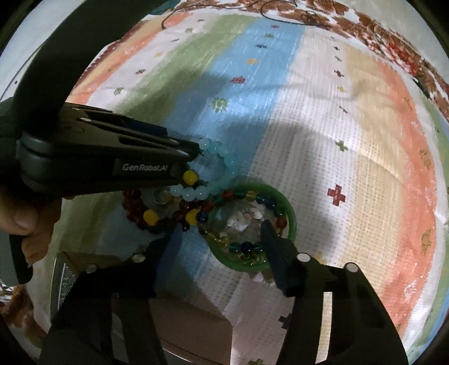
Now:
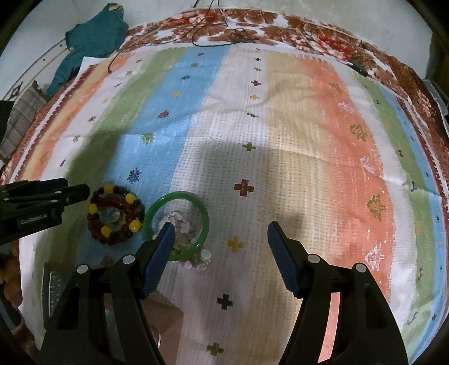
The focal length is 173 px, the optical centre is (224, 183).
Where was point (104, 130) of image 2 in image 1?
[156, 85]
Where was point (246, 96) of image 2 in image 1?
[333, 85]
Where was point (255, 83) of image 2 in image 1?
[339, 73]
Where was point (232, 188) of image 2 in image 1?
[325, 193]
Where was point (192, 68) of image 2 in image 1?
[268, 39]
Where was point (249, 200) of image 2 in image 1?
[340, 212]
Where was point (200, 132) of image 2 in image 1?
[289, 113]
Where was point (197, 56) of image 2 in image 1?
[271, 28]
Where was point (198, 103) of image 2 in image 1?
[282, 77]
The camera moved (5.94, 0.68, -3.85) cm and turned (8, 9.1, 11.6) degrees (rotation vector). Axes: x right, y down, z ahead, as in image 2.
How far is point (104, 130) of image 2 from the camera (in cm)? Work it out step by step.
In image 1: (156, 85)
Lens distortion: too large to triangulate
Depth ≈ 24.9 cm
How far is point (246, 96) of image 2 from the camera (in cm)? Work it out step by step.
In image 1: (333, 85)
Lens distortion: too large to triangulate
Depth ≈ 26.2 cm
